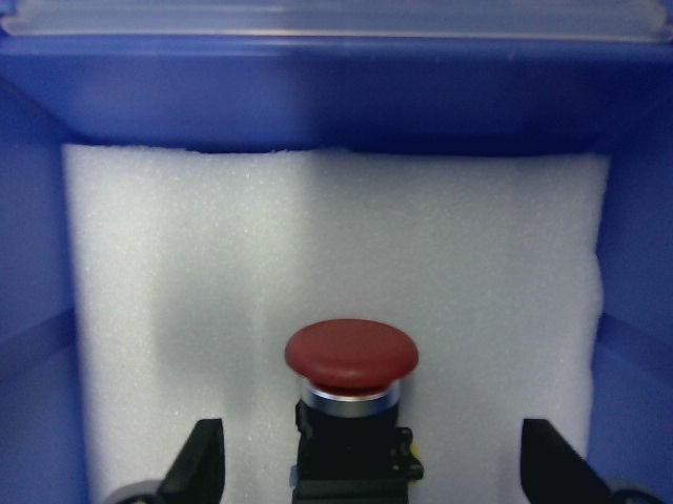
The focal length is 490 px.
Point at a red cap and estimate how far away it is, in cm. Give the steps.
Location: (347, 356)
Edge pixels: (285, 357), (417, 357)
Apparent size = 417 - 285 = 132 px
Real size: about 3.7 cm
Distance from the camera = focal length * real size / apparent size = 490 * 3.7 / 132 = 13.7 cm
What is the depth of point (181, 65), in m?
0.12
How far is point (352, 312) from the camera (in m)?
0.16
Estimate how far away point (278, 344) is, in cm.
16.2
